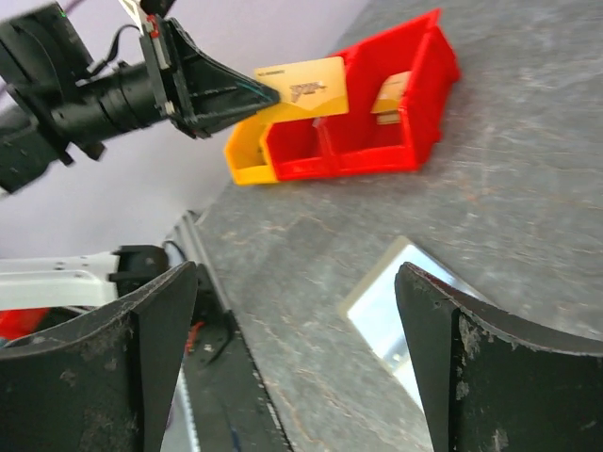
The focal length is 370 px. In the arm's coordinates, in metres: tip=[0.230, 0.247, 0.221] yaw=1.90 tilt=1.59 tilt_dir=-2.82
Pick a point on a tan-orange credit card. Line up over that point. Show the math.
Tan-orange credit card: at (313, 88)
Where the gripper would land: (475, 389)
Gap right in the picture ≈ -0.023 m
Gap up in the picture ≈ 0.243 m
Picture right, in the arm's axes = (cos(yaw), sin(yaw)) = (cos(1.90), sin(1.90)) = (-0.323, 0.946)
Picture up, in the arm's axes = (-sin(yaw), cos(yaw)) = (-0.946, -0.323)
Move = gap right × picture right + gap up × picture up = -0.023 × (-0.323, 0.946) + 0.243 × (-0.946, -0.323) = (-0.222, -0.100) m
Target = tip + move = (0.230, 0.247) + (-0.222, -0.100) = (0.008, 0.147) m
Distance to move = √((-0.222)² + (-0.100)²) = 0.243 m
Lined up to begin with (within 0.02 m)? 0.243 ≥ 0.02, so no
